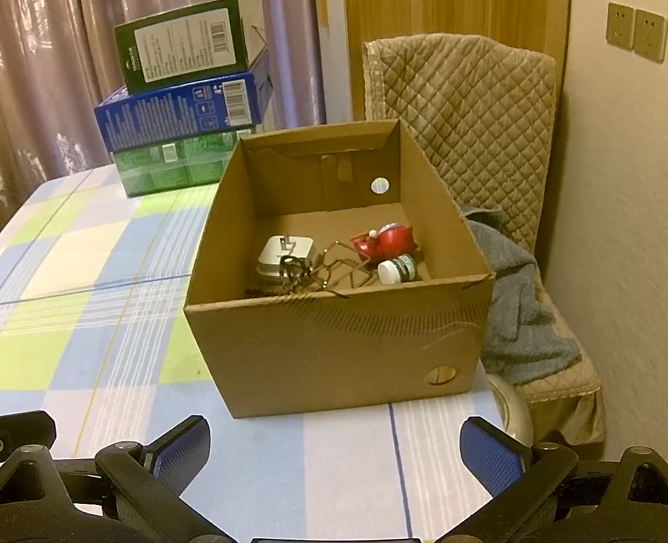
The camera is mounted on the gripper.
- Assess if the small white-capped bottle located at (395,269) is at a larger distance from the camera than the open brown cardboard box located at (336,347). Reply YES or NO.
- YES
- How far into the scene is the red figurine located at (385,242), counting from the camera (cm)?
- 47.0 centimeters
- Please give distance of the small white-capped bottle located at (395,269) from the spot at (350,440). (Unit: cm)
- 19.0 centimeters
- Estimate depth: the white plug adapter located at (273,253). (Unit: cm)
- 49.1 centimeters
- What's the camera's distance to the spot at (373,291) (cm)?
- 27.7 centimeters
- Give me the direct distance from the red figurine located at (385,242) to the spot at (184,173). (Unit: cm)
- 41.6 centimeters
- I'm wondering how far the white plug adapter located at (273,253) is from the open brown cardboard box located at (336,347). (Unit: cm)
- 21.2 centimeters
